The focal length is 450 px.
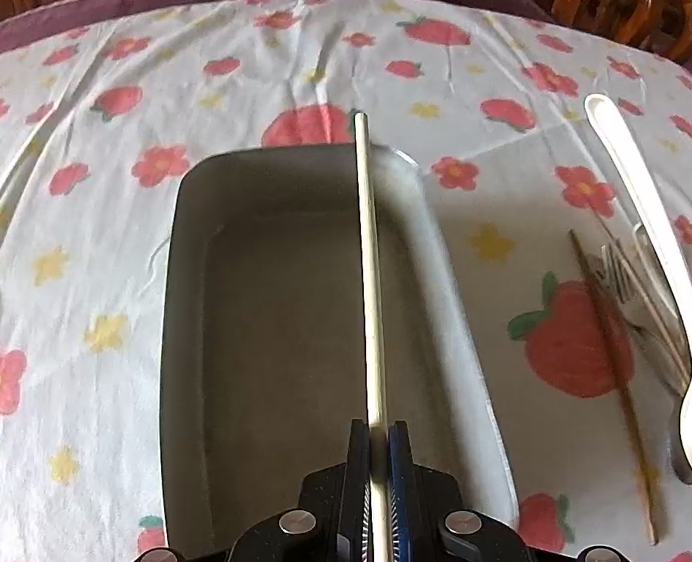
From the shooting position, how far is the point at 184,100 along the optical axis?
0.34m

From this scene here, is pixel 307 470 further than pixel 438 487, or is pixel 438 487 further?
pixel 307 470

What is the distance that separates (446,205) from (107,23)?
50.8cm

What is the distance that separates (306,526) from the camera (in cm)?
7.5

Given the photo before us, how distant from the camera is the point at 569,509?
17.9 centimetres

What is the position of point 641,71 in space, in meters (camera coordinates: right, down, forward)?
(0.407, -0.312, 0.484)

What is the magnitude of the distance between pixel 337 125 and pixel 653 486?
1.055 feet

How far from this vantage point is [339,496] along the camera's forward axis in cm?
8.7

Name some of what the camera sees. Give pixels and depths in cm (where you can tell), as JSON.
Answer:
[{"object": "metal tray", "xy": [184, 338], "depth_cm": 19.2}, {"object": "pale chopstick", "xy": [370, 265]}]

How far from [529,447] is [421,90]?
302mm

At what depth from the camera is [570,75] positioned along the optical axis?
426mm

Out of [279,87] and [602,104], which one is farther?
[279,87]

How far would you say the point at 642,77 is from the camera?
1.541 feet

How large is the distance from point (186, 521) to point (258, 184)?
0.17 m

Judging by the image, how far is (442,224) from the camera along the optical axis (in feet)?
0.91

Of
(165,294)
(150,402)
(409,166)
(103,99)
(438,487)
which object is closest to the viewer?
(438,487)

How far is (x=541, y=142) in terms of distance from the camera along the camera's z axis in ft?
1.11

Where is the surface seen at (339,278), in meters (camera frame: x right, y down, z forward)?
(-0.004, -0.001, 0.246)
